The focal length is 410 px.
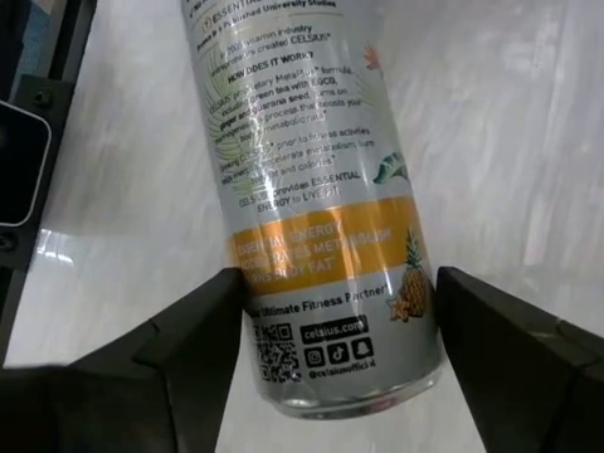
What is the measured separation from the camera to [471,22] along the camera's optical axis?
0.157 metres

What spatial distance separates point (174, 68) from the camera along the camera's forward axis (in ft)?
0.564

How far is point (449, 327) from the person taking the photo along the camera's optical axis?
3.82 inches

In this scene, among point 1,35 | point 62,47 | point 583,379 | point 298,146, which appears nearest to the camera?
point 583,379

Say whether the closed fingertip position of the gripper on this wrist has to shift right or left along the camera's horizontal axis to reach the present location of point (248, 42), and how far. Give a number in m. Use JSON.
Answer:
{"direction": "left", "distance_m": 0.023}

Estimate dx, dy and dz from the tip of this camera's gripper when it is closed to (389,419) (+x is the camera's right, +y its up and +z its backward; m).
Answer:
(0.023, -0.056, -0.045)

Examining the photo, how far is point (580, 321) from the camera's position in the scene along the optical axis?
14.7cm

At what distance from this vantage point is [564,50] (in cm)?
15.2

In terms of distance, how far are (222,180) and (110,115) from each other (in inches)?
3.95

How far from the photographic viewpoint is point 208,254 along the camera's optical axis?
167 millimetres

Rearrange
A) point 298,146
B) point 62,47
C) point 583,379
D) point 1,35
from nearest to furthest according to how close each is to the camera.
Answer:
point 583,379, point 298,146, point 1,35, point 62,47

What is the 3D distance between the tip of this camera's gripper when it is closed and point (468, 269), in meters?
0.069

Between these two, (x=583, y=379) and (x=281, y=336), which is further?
(x=281, y=336)

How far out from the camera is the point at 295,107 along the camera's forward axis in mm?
94

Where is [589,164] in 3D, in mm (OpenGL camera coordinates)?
(107, 23, -149)

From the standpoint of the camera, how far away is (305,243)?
0.093 meters

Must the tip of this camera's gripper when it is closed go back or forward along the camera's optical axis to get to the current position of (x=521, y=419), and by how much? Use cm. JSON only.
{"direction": "back", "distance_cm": 3.8}

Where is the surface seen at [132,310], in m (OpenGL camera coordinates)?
(-0.072, -0.035, -0.171)

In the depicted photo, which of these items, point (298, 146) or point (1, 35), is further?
point (1, 35)

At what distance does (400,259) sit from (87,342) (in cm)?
14.5

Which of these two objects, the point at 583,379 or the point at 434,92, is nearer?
the point at 583,379

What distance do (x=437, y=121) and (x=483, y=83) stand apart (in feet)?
0.075

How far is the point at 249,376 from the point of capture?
16.3 cm

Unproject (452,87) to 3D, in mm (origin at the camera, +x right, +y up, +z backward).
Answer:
(59, 54, -157)

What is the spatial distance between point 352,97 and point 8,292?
0.175 m

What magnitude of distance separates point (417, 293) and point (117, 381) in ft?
0.226

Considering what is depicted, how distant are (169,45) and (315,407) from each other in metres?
0.155
